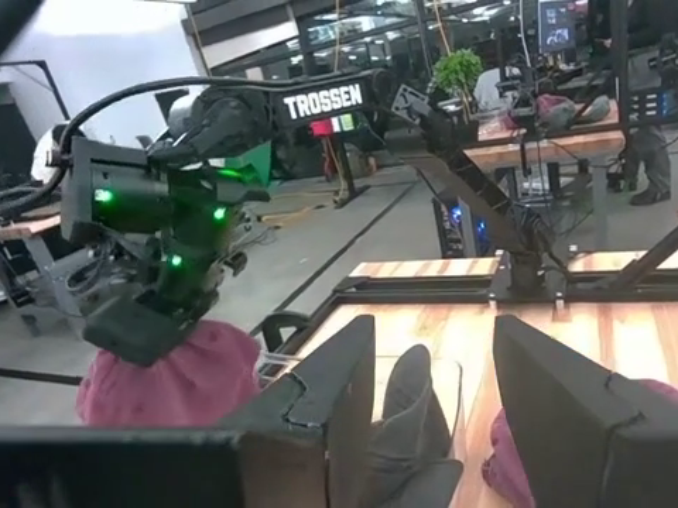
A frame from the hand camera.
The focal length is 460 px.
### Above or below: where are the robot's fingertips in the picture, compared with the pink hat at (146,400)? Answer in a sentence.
The robot's fingertips appear above the pink hat at (146,400) in the picture.

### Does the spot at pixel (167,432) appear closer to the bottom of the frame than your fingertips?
Yes.

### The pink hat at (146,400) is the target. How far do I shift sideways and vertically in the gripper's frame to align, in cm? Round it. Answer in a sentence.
The in-plane displacement from the gripper axis to the pink hat at (146,400) amounts to 22 cm to the left and 19 cm down.

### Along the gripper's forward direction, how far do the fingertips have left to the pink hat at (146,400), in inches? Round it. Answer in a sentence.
In the gripper's forward direction, the gap from the tips to the pink hat at (146,400) measures 9 in.

